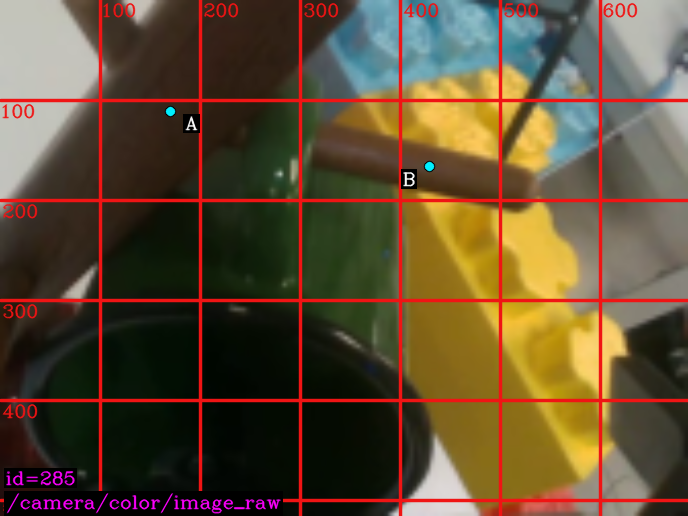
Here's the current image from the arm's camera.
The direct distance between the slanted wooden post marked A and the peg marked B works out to 0.05 meters.
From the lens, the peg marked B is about 0.16 meters away.
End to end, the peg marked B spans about 0.05 meters.
